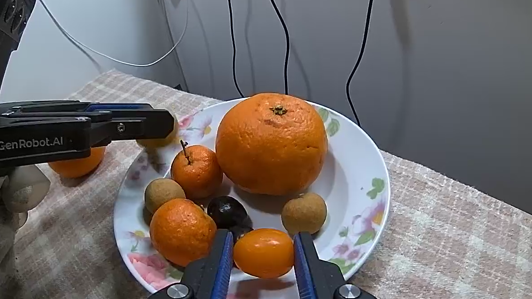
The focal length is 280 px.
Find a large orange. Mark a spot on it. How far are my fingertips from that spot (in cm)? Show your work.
Where the fingertips would meet: pixel (262, 245), depth ≈ 12.9 cm
Large orange: pixel (272, 141), depth ≈ 15.5 cm
Ahead = object depth - fingertip depth = 15.5 - 12.9 = 2.6 cm
Right of the fingertips ≈ 0.5 cm
Down from the fingertips ≈ -5.2 cm
Total distance = √(ahead² + right² + down²) = √(2.6² + 0.5² + (-5.2)²) = 5.8 cm
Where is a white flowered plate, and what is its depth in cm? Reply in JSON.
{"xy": [352, 182], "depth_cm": 17.0}
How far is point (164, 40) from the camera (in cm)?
55.0
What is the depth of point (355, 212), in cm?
15.1
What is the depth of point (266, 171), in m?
0.159
